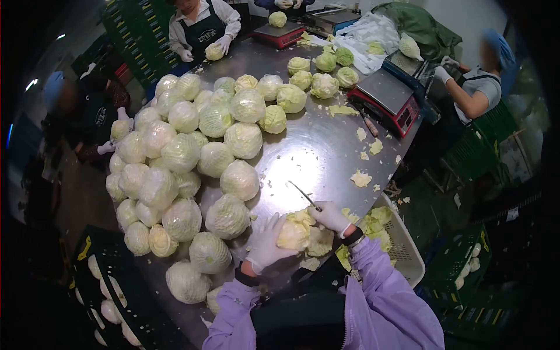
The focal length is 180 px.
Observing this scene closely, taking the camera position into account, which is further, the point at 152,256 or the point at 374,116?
the point at 374,116

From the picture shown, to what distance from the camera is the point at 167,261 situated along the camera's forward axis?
54.4cm

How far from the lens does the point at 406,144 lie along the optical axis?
2.226 ft

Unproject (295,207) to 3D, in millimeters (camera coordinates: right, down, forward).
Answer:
(46, 116, 594)

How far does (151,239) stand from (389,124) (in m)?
1.04

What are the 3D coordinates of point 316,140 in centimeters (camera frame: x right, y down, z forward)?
(13.3, -12.7, 68.5)

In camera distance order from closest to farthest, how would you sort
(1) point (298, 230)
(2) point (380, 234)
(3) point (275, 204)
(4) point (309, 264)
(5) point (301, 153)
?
(1) point (298, 230) → (4) point (309, 264) → (3) point (275, 204) → (5) point (301, 153) → (2) point (380, 234)

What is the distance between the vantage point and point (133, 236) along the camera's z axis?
44.9 centimetres

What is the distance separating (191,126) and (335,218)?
1.880ft

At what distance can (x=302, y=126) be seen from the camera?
2.330 ft

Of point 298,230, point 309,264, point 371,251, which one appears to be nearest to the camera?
point 371,251

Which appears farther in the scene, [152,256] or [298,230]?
[152,256]

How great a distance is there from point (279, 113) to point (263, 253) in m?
0.47

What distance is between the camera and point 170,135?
0.52 metres

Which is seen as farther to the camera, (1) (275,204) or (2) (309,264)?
(1) (275,204)

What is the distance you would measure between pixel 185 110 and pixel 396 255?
1311 millimetres

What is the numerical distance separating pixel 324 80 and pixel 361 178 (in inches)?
17.24

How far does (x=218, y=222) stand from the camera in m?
0.47

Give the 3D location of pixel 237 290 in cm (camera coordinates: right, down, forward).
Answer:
(-10.0, 26.4, 32.9)

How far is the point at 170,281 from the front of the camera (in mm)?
389

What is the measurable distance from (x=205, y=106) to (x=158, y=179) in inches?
13.02

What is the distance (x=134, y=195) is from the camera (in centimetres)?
46.5

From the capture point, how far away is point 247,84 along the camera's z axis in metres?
0.71
